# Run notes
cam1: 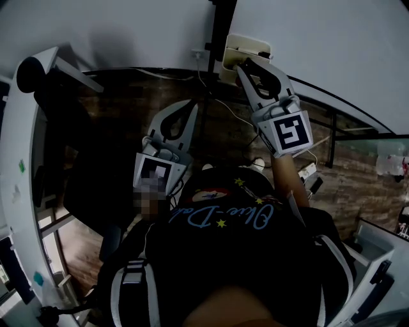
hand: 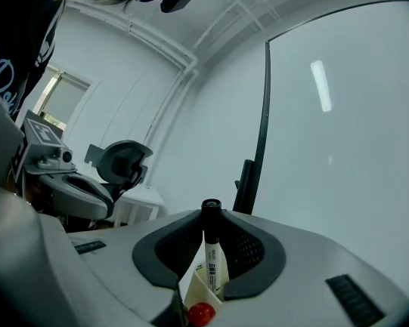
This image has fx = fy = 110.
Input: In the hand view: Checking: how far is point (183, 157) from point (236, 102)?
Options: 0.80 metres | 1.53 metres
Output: 0.80 metres
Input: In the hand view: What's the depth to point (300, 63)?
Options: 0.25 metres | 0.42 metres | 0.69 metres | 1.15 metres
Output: 0.42 metres
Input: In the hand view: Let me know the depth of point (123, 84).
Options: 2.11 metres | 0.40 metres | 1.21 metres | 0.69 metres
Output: 1.21 metres
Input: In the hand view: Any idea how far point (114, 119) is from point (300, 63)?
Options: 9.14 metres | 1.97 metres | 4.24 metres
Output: 1.97 metres
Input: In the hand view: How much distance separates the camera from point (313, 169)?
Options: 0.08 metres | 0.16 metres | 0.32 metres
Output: 0.32 metres
